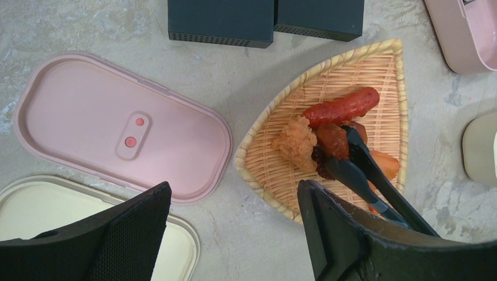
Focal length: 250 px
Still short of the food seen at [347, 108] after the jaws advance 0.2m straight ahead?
No
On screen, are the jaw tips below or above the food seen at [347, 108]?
Below
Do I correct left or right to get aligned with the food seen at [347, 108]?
Right
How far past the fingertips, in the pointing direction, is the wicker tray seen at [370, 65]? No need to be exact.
0.17m
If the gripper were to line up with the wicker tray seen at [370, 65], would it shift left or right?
Right
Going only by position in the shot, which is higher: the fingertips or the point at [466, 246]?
The fingertips
